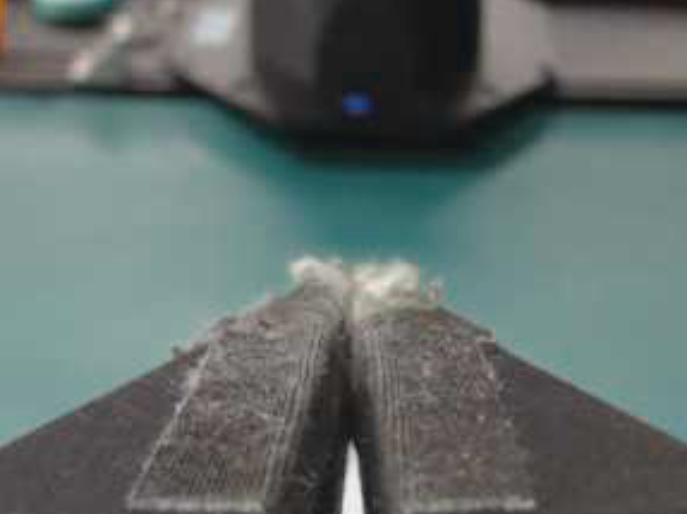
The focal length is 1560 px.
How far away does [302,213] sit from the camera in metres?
0.73

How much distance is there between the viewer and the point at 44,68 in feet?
2.71

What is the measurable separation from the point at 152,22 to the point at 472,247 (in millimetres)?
261

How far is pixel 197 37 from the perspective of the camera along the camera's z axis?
0.82 meters

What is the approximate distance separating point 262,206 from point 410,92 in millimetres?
96

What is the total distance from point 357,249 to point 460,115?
0.322ft

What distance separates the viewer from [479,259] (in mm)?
698

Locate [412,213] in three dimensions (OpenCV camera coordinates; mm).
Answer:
(33, -20, 730)

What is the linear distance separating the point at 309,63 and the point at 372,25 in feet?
0.13

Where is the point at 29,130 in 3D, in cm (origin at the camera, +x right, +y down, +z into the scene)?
(-15.8, -6.4, 78.5)

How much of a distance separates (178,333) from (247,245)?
0.242 feet

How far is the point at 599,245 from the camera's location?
71.2cm

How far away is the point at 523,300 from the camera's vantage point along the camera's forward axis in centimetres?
67.1

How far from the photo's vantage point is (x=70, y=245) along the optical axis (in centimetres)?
69.4

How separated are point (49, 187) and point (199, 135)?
88mm

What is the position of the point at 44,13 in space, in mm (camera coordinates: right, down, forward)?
(-168, -137, 875)

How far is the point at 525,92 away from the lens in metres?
0.79

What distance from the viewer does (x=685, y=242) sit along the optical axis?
0.72m
